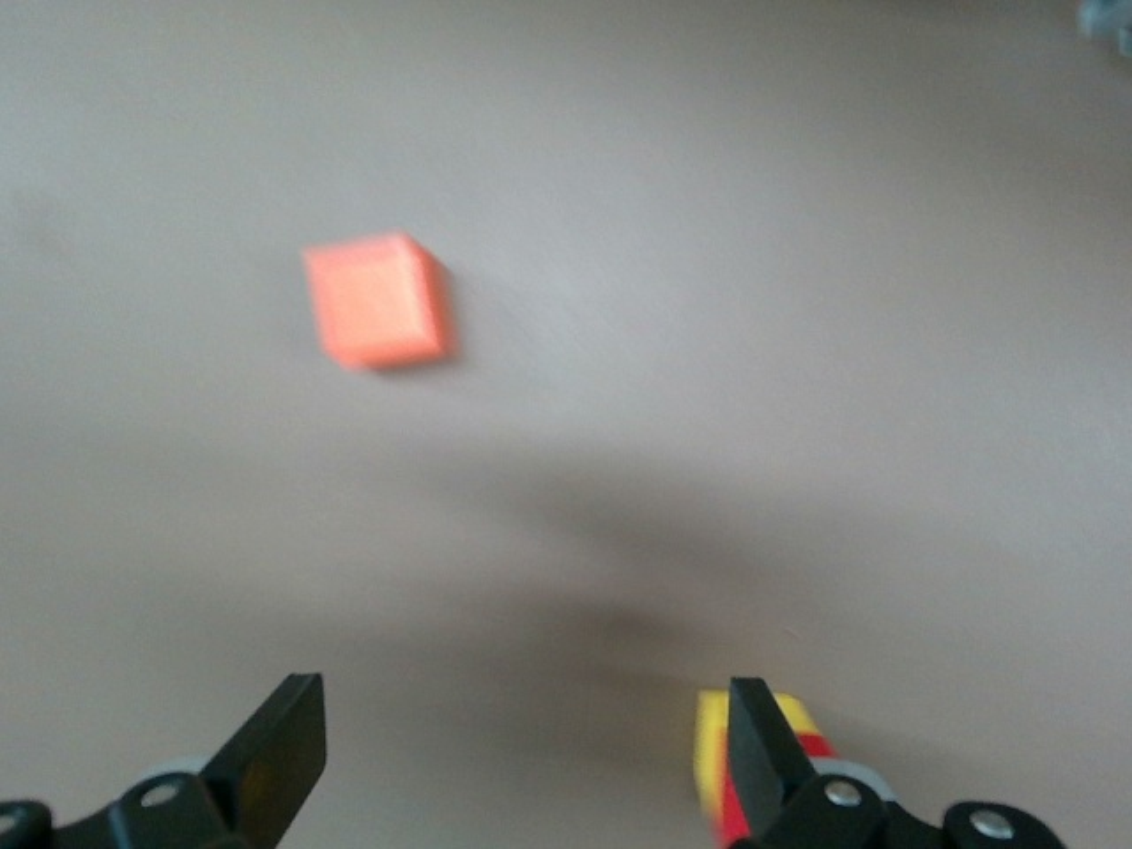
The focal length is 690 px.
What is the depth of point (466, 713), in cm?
38.3
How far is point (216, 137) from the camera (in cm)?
35.8
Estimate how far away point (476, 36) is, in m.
0.348
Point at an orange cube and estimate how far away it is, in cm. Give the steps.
Pixel: (379, 283)
Edges: (315, 313), (442, 292)
Size in pixels = sqrt((442 - 315)**2 + (313 - 292)**2) = 129 px
Physical size ~ 6.0 cm
Depth = focal length * physical size / size in pixels = 690 * 6.0 / 129 = 32.1 cm
